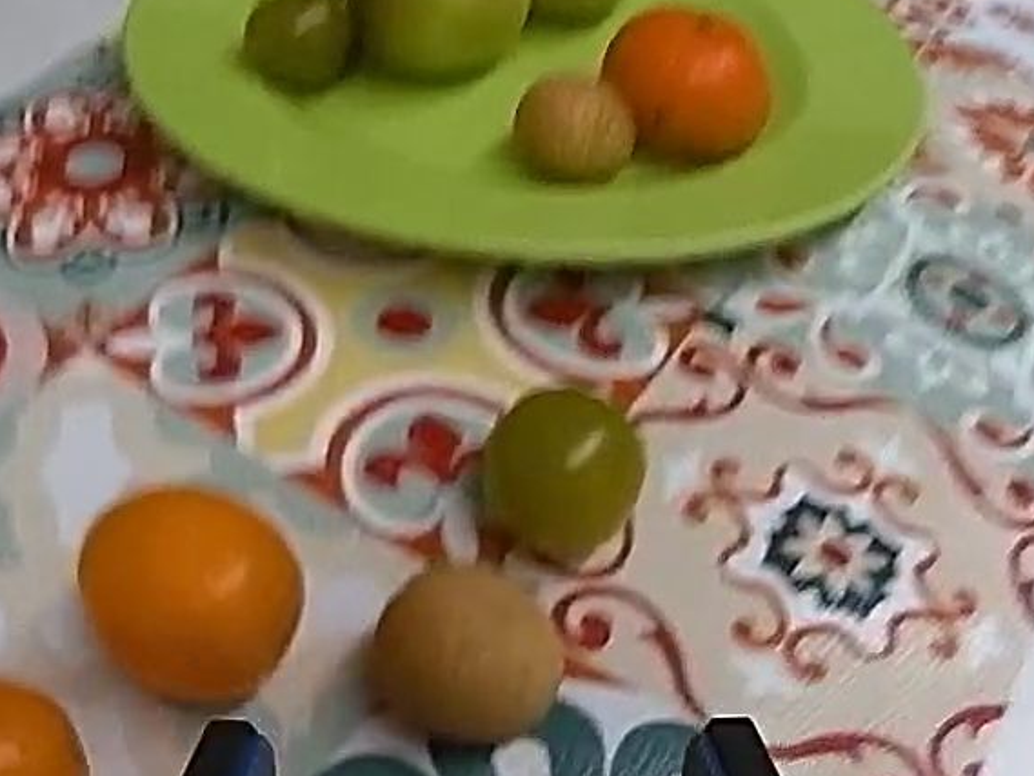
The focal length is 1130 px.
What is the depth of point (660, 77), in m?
0.250
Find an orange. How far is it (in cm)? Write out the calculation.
Location: (184, 577)
Endpoints: (140, 685), (234, 498)
Size in the image = √((234 − 140)² + (685 − 498)²) = 209 px
True size ≈ 3.2 cm
Distance = focal length × true size ÷ size in the image = 1130 × 3.2 ÷ 209 = 17.3 cm
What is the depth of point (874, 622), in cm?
19.4
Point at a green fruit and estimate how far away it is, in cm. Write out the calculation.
Location: (556, 462)
Endpoints: (522, 545), (603, 398)
Size in the image = √((603 − 522)² + (545 − 398)²) = 168 px
True size ≈ 2.8 cm
Distance = focal length × true size ÷ size in the image = 1130 × 2.8 ÷ 168 = 18.8 cm
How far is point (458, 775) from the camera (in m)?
0.172
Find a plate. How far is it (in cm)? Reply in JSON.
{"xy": [375, 159], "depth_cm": 25.4}
